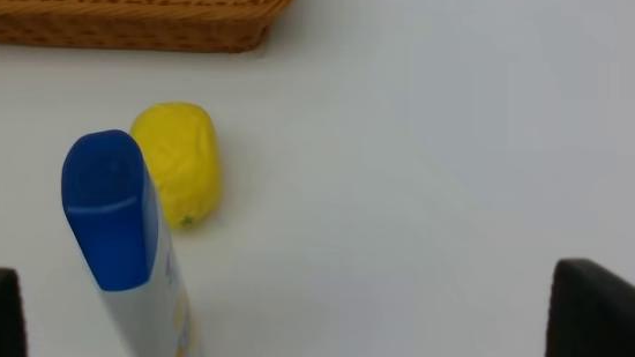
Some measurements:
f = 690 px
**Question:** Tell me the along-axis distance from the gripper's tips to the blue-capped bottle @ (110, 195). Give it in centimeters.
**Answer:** 12.0 cm forward.

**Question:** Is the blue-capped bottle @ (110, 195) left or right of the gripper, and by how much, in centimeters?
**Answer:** Around 5.9 cm to the left.

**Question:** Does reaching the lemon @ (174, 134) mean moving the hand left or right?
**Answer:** My answer: left.

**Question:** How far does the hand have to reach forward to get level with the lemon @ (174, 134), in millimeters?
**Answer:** Close to 292 mm.

